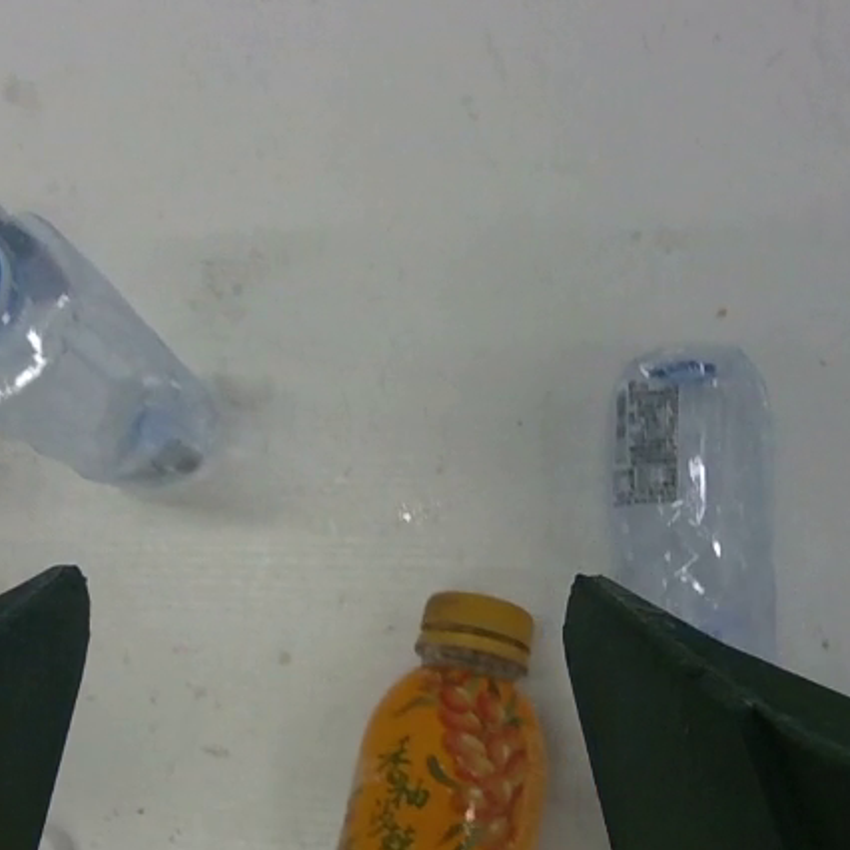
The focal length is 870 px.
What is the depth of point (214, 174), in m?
0.378
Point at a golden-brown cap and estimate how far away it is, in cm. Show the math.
Location: (479, 623)
Edge pixels: (423, 614), (530, 636)
Span in the image = √((530 − 423)² + (636 − 614)²) = 109 px
Real span ≈ 3.8 cm
Depth = focal length × real span ÷ span in the image = 870 × 3.8 ÷ 109 = 30.3 cm
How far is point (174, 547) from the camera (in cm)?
35.3
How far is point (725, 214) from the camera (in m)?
0.349
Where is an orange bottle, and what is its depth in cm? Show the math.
Location: (449, 779)
Edge pixels: (358, 767), (542, 793)
Span in the image = √((542 − 358)² + (793 − 767)²) = 186 px
Real span ≈ 5.9 cm
Depth = focal length × real span ÷ span in the image = 870 × 5.9 ÷ 186 = 27.6 cm
